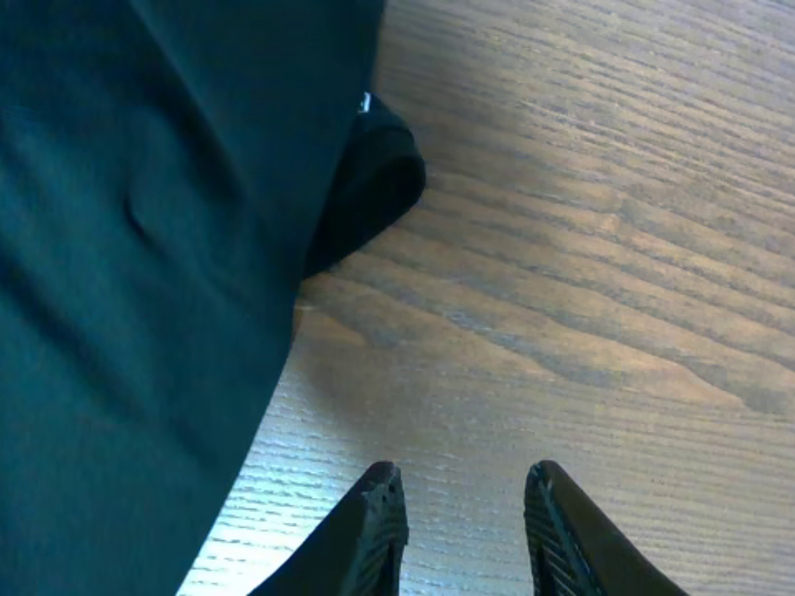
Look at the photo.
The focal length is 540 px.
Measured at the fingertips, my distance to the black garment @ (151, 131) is 140 millimetres.
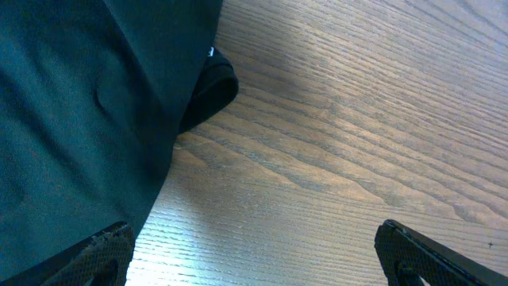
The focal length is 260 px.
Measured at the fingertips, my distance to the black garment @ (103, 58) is 141 millimetres.
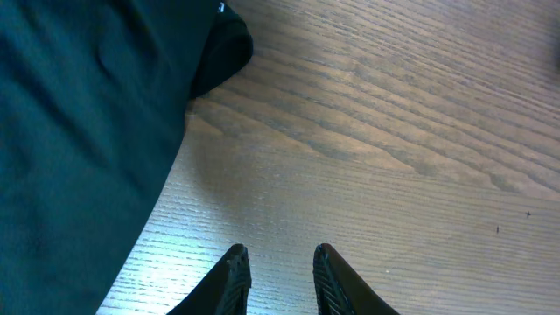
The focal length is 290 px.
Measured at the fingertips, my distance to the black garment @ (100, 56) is 152 millimetres.
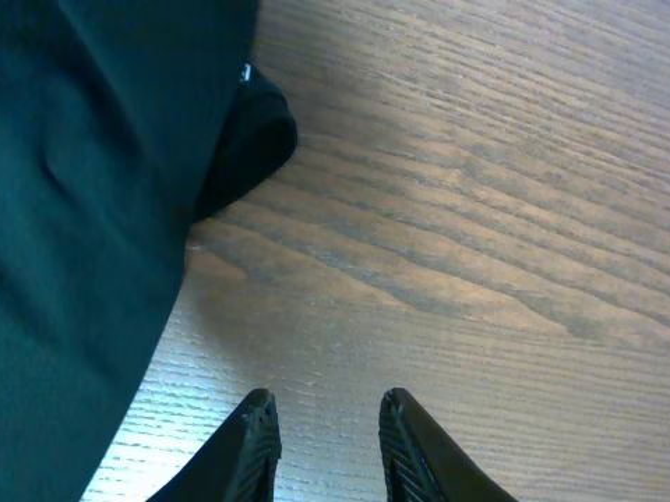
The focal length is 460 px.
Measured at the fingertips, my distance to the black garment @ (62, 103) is 139 millimetres.
